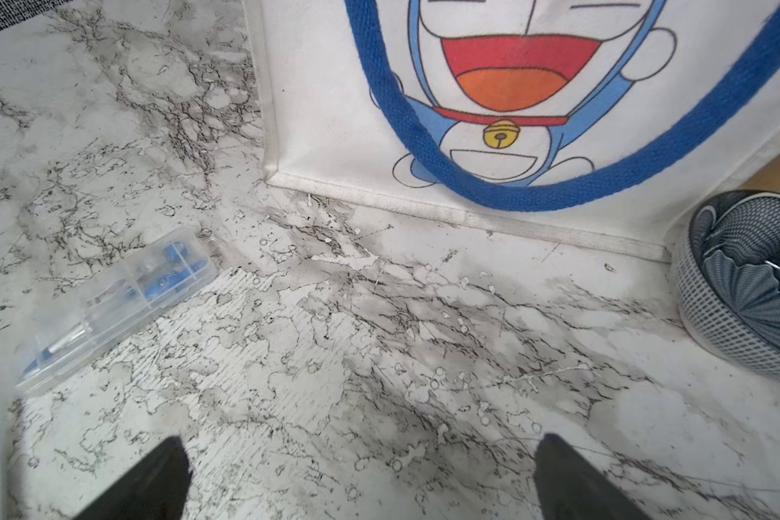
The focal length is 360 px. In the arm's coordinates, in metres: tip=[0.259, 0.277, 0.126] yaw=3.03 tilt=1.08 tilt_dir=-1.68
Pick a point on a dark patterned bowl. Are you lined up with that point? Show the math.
Dark patterned bowl: at (778, 289)
Spot straight below the gripper: (360, 496)
Gap right in the image ≈ 0.267 m
Gap up in the image ≈ 0.106 m
Image right, in the arm's axes = (cos(yaw), sin(yaw)) = (cos(3.03), sin(3.03)) = (-0.994, 0.111)
Image up, in the arm's axes = (-sin(yaw), cos(yaw)) = (-0.111, -0.994)
Move = gap right * image right + gap up * image up = 0.267 * (-0.994, 0.111) + 0.106 * (-0.111, -0.994) = (-0.277, -0.076) m
Goal = tip + move = (0.259, 0.277) + (-0.277, -0.076) = (-0.018, 0.201) m
Distance to move = sqrt((-0.277)^2 + (-0.076)^2) = 0.287 m
Lined up (within 0.02 m)? 0.287 >= 0.02, so no
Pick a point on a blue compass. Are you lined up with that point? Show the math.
Blue compass: at (128, 302)
Spot straight below the gripper: (360, 496)
Gap right in the image ≈ -0.145 m
Gap up in the image ≈ 0.092 m
Image right, in the arm's axes = (cos(yaw), sin(yaw)) = (cos(3.03), sin(3.03)) = (-0.994, 0.111)
Image up, in the arm's axes = (-sin(yaw), cos(yaw)) = (-0.111, -0.994)
Move = gap right * image right + gap up * image up = -0.145 * (-0.994, 0.111) + 0.092 * (-0.111, -0.994) = (0.134, -0.108) m
Goal = tip + move = (0.259, 0.277) + (0.134, -0.108) = (0.393, 0.169) m
Distance to move = sqrt(0.134^2 + (-0.108)^2) = 0.172 m
Lined up (within 0.02 m)? 0.172 >= 0.02, so no
